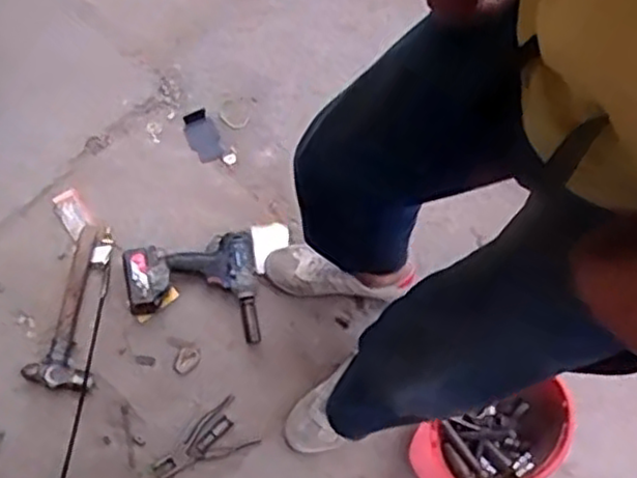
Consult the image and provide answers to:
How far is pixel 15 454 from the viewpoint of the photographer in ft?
3.636

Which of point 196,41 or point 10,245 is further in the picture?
point 196,41

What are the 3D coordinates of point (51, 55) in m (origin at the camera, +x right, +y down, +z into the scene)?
(-0.503, -0.340, 1.329)

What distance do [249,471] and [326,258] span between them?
0.392m

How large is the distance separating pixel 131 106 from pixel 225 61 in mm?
202

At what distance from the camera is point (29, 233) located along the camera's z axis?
123.7cm

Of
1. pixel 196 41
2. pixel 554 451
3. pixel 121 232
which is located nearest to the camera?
pixel 554 451

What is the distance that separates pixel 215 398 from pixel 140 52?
67.8cm

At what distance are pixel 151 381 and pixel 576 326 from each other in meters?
0.739

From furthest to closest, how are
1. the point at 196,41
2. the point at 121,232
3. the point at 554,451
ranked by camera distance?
the point at 196,41, the point at 121,232, the point at 554,451

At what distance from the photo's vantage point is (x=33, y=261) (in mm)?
1229

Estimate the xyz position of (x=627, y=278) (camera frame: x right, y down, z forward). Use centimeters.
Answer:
(19.6, 2.8, 50.1)

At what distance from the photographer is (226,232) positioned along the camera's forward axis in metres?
1.315

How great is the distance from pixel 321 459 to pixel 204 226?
465mm

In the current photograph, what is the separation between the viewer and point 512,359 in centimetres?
72.9

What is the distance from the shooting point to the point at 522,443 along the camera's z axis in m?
1.193

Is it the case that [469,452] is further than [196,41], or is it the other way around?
[196,41]

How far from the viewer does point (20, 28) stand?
1.313 m

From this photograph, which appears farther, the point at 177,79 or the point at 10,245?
the point at 177,79

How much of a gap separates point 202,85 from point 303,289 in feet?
1.441

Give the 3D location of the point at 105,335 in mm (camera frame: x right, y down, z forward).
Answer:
(-371, 167, 1198)

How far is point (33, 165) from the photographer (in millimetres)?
1261

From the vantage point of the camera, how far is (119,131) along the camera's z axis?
4.400ft
